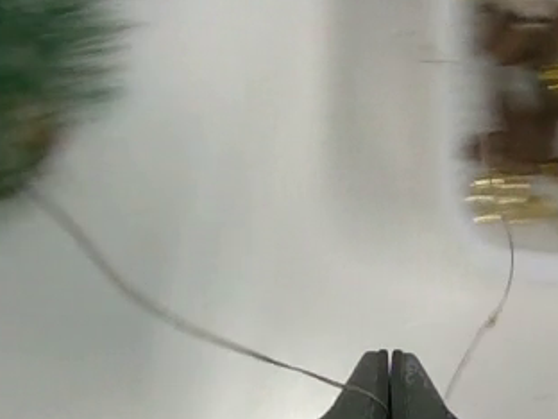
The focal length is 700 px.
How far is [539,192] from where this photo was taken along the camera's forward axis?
379 mm

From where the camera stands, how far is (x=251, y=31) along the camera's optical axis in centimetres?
38.1

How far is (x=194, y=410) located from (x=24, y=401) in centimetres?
7.5

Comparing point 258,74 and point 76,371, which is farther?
point 258,74

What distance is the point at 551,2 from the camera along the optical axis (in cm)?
37.3

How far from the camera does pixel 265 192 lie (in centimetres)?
36.6

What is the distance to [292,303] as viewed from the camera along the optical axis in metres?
0.357

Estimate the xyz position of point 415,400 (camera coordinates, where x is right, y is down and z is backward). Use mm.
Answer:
(22, 30, -108)

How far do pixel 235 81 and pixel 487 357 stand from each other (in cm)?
19.8

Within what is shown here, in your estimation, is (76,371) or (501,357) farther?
(501,357)

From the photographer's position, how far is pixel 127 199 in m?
0.355

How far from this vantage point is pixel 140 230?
13.89 inches

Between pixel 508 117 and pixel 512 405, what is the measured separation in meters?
0.159

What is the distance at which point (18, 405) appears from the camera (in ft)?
1.082

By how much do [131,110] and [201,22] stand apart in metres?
0.058

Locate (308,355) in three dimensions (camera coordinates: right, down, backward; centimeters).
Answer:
(1.5, 7.4, -35.4)
